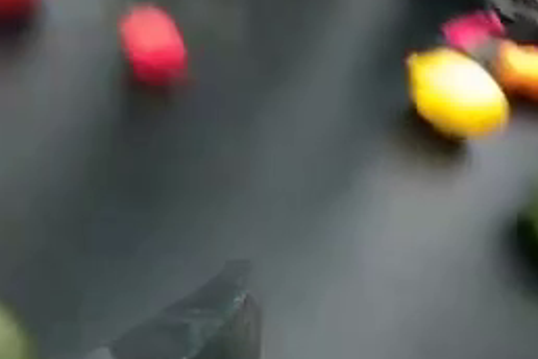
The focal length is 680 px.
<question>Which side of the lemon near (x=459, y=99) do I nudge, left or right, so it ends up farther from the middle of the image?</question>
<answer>left</answer>
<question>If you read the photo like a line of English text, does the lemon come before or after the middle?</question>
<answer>after</answer>
